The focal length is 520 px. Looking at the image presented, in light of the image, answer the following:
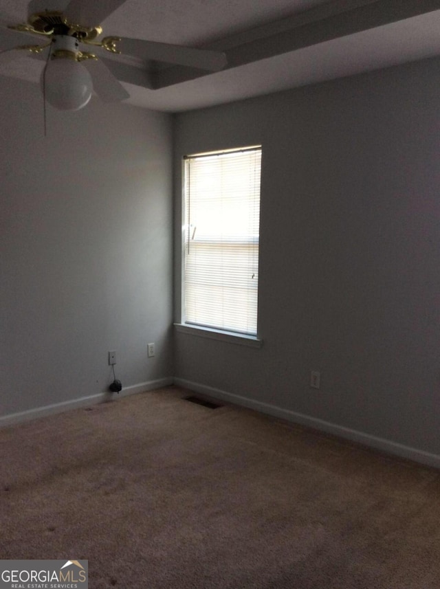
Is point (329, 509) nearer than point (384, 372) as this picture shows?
Yes

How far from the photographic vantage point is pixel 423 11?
2281mm

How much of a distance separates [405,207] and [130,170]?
207 cm

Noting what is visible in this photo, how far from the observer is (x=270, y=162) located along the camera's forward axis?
3623 millimetres

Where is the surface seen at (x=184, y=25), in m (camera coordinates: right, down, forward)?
(-0.19, -1.44, 2.79)

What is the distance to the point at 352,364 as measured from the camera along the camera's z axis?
3287 mm

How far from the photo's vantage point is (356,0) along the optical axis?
244 centimetres

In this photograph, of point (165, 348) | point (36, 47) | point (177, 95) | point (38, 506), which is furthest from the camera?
point (165, 348)

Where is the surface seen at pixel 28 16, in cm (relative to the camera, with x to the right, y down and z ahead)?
(-63, -91, 171)

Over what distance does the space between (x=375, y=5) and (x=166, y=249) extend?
246cm

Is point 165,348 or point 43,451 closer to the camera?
point 43,451

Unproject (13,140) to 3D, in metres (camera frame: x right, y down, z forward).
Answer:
(-1.32, -0.98, 3.34)

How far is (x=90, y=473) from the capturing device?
2.81 meters

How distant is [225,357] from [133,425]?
0.93 m

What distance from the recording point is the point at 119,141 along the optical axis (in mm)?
3900

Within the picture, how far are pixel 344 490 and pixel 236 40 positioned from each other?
8.24 feet

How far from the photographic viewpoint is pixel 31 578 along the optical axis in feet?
6.47

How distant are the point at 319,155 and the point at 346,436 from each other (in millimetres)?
1800

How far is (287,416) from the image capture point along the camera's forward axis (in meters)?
3.66

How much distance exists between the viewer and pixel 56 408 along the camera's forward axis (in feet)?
12.1

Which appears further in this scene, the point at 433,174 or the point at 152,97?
the point at 152,97

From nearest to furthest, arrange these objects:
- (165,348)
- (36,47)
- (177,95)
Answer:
(36,47)
(177,95)
(165,348)

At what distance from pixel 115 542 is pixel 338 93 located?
9.06ft
